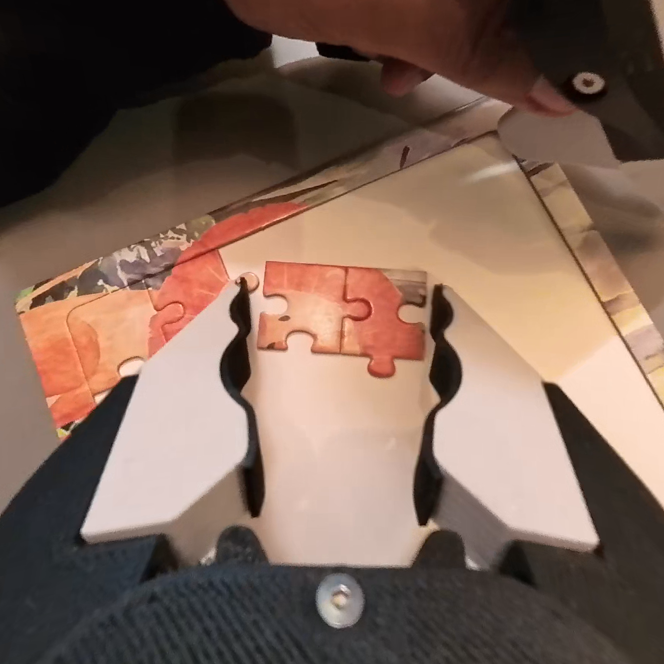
Question: Depth reading at point (614, 186)?
(A) 6.2 in
(B) 13.5 in
(C) 9.2 in
Answer: A

Question: How far apart are point (312, 298) and the white puzzle board near (460, 215) in real space, point to point?
(A) 2.7 in
(B) 1.8 in
(C) 3.9 in
(D) 1.3 in
Answer: A

Question: Would the white puzzle board near (460, 215) be farther from the viewpoint than point (255, 23)?
(A) No
(B) Yes
Answer: B

Question: Point (357, 459) is how far from the camera?
(A) 5.8 in
(B) 3.0 in
(C) 10.9 in
(D) 20.7 in
Answer: A

Question: Point (651, 353) to point (614, 186), how far?
(A) 11.5 in
(B) 2.7 in
(C) 5.5 in
(D) 1.3 in
Answer: B

Question: How far does point (312, 298) lie from the point of view of this shot?
(A) 10.9 in
(B) 19.3 in
(C) 6.1 in
(D) 34.3 in
Answer: C

Question: Point (53, 82) and point (255, 23): distance?
(A) 2.7 in
(B) 5.3 in
Answer: A

